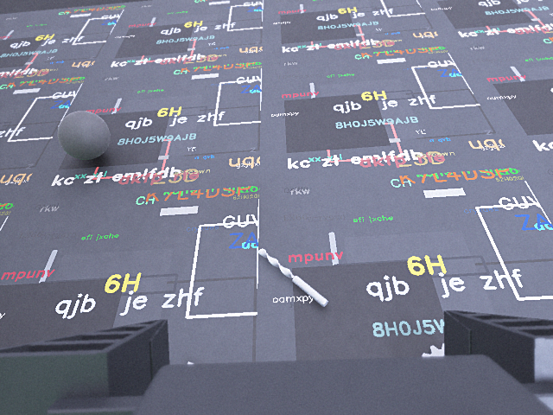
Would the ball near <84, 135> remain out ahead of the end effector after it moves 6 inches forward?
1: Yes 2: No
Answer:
1: Yes
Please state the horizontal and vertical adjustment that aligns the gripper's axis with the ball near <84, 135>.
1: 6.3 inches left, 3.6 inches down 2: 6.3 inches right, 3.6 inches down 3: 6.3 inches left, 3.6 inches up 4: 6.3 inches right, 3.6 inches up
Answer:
3: 6.3 inches left, 3.6 inches up
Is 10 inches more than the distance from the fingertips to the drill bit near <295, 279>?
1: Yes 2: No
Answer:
1: Yes
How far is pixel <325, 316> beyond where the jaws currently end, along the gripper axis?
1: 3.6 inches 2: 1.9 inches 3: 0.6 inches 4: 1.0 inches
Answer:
1: 3.6 inches
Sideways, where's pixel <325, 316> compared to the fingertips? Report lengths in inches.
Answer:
0.7 inches right
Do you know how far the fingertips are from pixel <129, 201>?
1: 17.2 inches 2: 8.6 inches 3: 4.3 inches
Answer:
2: 8.6 inches
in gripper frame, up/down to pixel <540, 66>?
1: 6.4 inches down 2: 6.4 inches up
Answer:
2: 6.4 inches up
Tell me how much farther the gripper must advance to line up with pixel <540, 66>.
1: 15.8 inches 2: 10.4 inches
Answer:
2: 10.4 inches
